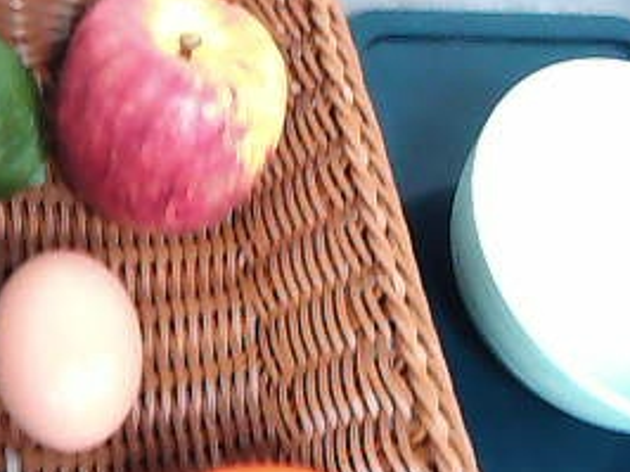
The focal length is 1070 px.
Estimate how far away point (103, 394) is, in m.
0.297
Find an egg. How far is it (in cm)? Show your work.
Position in the image: (65, 328)
Edge pixels: (65, 252), (65, 451)
Size in the image = 451 − 252 = 199 px
True size ≈ 5.7 cm
Depth = focal length × true size / size in the image = 1070 × 5.7 / 199 = 30.6 cm
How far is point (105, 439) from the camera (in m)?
0.334
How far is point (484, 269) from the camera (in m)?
0.345
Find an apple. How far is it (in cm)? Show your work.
Position in the image: (176, 79)
Edge pixels: (59, 77), (278, 140)
Size in the image = √((278 − 59)² + (140 − 77)²) = 228 px
True size ≈ 6.8 cm
Depth = focal length × true size / size in the image = 1070 × 6.8 / 228 = 31.9 cm
